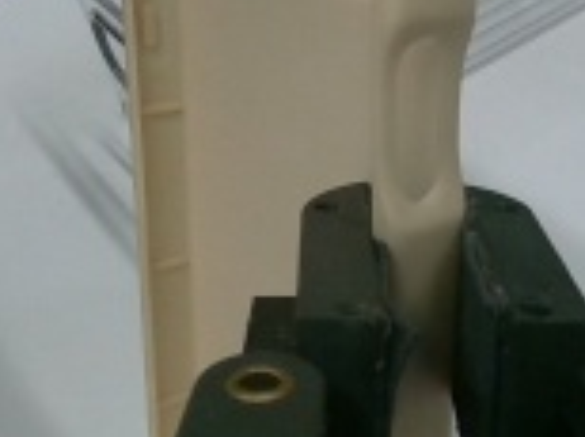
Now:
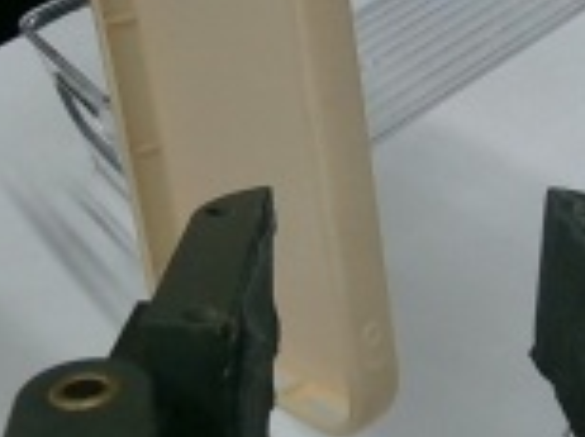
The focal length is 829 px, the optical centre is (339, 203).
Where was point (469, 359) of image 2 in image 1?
hidden
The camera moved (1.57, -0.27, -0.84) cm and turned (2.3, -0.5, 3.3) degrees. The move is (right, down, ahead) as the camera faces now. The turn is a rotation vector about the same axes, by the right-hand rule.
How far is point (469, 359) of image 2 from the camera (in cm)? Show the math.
Match in image 1: hidden, so can't triangulate
Estimated depth ≈ 25.2 cm
